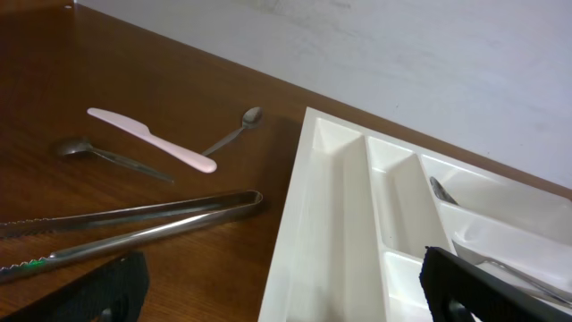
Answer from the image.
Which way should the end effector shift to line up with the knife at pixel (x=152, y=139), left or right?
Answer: left
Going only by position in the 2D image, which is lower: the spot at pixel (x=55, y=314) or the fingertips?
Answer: the spot at pixel (x=55, y=314)
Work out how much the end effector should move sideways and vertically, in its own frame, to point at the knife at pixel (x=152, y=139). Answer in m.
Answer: 0.163 left; 0.058 down
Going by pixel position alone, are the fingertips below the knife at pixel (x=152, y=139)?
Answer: yes
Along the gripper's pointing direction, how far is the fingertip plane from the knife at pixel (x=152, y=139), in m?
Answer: 0.256
